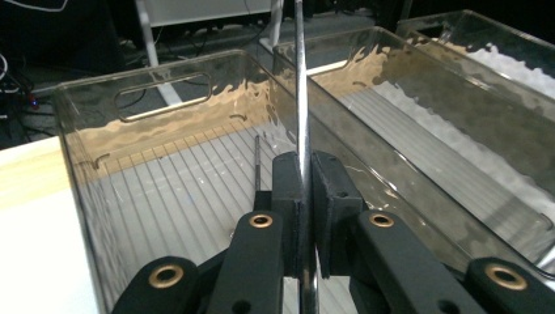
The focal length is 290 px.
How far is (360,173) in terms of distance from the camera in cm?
18.4

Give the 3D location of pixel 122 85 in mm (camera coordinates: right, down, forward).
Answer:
(-123, -57, 224)

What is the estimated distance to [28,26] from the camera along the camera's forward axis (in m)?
1.06

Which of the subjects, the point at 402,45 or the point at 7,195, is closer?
the point at 7,195

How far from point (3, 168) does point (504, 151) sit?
17.63 inches

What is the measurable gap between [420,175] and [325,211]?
122 mm

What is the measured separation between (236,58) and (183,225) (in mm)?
154

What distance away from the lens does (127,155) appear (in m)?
0.26

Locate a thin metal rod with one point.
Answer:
[301,98]

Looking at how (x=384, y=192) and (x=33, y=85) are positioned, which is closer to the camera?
(x=384, y=192)

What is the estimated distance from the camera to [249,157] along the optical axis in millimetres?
271

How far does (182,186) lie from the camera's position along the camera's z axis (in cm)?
24.2

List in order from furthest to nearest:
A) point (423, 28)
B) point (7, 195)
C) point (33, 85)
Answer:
point (33, 85) > point (423, 28) > point (7, 195)

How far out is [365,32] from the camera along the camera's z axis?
0.33 meters

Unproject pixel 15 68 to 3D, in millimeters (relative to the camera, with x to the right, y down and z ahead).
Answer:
(-1030, -347, 1108)

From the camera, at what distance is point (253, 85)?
0.27 metres

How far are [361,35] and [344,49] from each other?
2.6 cm

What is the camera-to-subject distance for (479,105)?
0.898 feet
